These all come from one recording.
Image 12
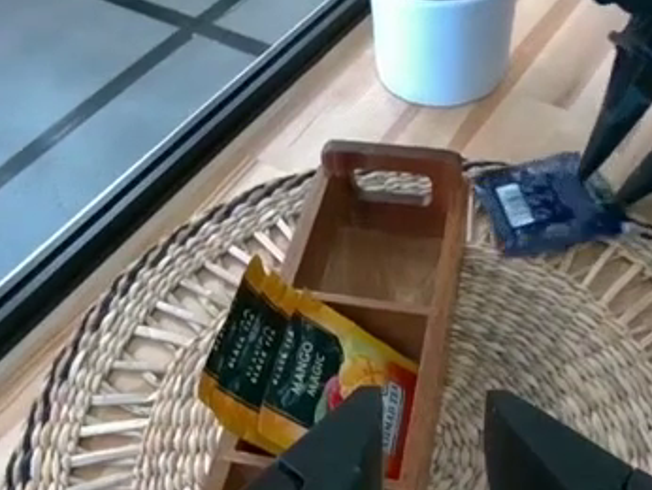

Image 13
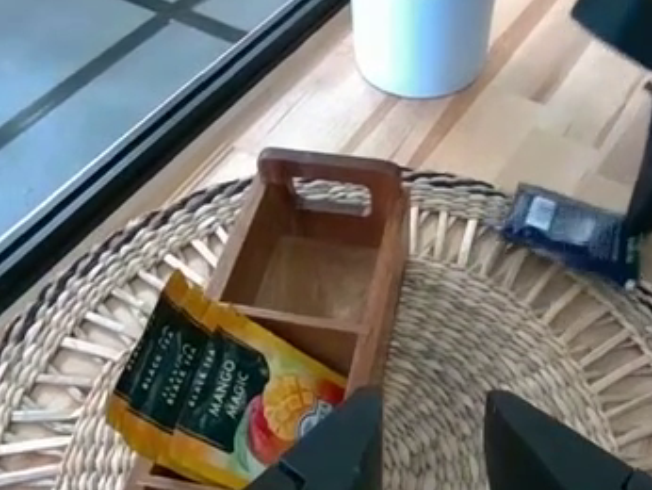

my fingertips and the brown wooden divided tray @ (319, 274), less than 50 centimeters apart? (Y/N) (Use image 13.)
Y.

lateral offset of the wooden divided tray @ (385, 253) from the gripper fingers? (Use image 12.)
With respect to the gripper tips, the lateral displacement of the wooden divided tray @ (385, 253) is 1.3 centimeters left.

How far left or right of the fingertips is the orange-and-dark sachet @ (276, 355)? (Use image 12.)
The horizontal offset in the image from the tool tip to the orange-and-dark sachet @ (276, 355) is 5.3 centimeters left.

